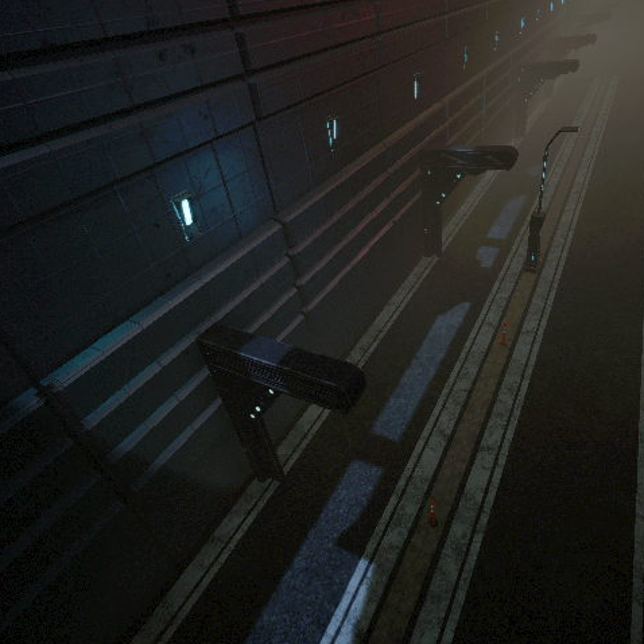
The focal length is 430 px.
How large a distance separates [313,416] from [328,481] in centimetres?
221

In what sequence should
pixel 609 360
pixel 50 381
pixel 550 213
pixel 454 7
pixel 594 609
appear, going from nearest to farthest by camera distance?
pixel 50 381
pixel 594 609
pixel 609 360
pixel 454 7
pixel 550 213

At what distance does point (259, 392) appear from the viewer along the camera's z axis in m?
9.33

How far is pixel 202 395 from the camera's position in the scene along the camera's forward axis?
9599 millimetres

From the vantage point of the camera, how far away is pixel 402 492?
35.8 ft

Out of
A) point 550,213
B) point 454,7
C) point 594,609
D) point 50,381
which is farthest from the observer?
point 550,213

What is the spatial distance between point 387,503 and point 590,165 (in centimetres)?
2417

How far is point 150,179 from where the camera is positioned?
759 centimetres

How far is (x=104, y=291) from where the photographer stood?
7429 mm

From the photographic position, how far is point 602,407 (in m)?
11.6

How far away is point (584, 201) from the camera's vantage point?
2089cm

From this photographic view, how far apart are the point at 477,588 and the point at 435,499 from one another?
1.98m

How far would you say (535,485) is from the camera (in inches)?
407

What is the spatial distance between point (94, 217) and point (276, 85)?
4.96 m

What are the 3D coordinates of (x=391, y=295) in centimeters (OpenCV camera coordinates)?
(289, -110, 1742)

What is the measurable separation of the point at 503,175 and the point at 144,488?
25.0 m

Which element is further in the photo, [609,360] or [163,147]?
[609,360]

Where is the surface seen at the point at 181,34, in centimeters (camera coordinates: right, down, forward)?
(-245, -506, 738)

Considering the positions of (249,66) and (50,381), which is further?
(249,66)

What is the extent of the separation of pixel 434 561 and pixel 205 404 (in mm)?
6000

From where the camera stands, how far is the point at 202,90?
8.01 meters

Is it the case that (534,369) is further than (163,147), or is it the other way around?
(534,369)

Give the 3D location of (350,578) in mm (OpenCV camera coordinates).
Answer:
(665, 5458, 9651)
